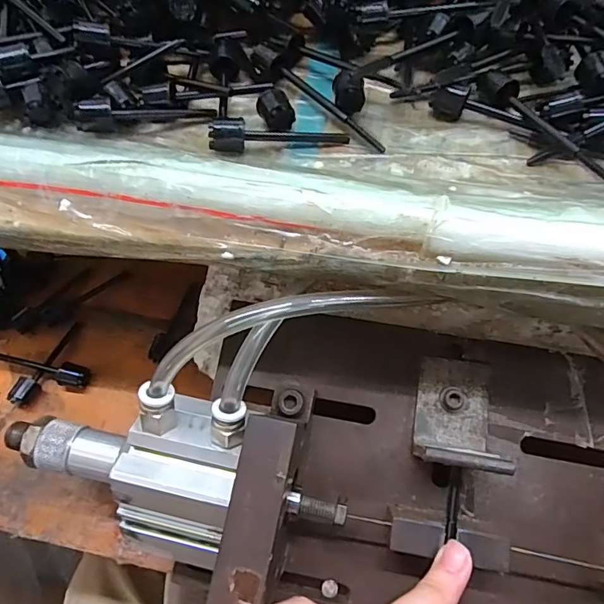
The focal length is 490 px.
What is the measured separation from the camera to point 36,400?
309 millimetres

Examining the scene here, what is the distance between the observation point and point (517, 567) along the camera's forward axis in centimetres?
22.8

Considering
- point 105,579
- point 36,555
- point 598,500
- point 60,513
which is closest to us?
point 598,500

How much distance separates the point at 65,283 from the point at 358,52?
255 mm

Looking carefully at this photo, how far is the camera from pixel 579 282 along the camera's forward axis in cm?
18.0

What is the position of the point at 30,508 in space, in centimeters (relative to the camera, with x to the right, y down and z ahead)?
(-15.6, 11.9, 28.0)

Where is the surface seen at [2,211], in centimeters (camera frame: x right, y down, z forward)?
(-13.2, -4.0, 21.5)

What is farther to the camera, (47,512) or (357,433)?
(47,512)

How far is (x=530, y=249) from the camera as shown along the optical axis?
0.178 meters

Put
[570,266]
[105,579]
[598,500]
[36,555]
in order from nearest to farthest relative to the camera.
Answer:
[570,266] < [598,500] < [105,579] < [36,555]

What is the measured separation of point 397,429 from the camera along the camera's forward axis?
0.250 meters

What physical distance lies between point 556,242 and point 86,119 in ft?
0.658

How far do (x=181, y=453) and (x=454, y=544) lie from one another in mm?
120

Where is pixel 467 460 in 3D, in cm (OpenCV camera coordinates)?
(6.7, 6.4, 19.6)

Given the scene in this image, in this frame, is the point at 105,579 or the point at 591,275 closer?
the point at 591,275

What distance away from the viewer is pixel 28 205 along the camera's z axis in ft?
0.696

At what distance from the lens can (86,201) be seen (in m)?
0.207

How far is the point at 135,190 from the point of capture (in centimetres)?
20.1

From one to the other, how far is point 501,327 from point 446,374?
50 millimetres

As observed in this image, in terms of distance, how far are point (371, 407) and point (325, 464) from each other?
0.038m

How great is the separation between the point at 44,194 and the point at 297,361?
0.477ft

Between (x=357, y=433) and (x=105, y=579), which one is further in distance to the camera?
(x=105, y=579)

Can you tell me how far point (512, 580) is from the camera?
9.00 inches
